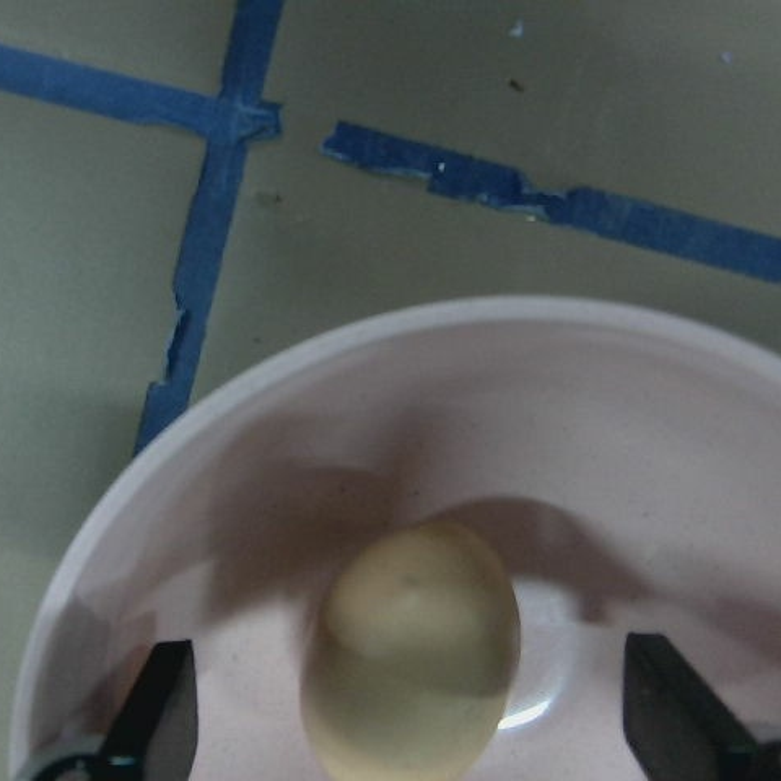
- How big a vertical shift, in the tool frame, aims the gripper at the egg?
- 1.1 cm up
